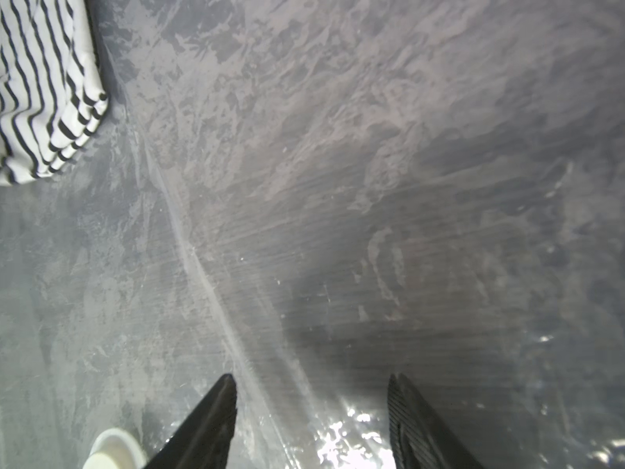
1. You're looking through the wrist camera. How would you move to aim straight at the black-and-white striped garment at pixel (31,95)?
24.5 cm to the left and 8.9 cm up.
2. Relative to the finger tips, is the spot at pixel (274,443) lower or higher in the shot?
In the shot, the spot at pixel (274,443) appears lower than the finger tips.
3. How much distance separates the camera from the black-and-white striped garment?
Depth: 22.0 cm.
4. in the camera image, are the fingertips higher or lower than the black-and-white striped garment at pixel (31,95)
In the camera image, the fingertips appear lower than the black-and-white striped garment at pixel (31,95).
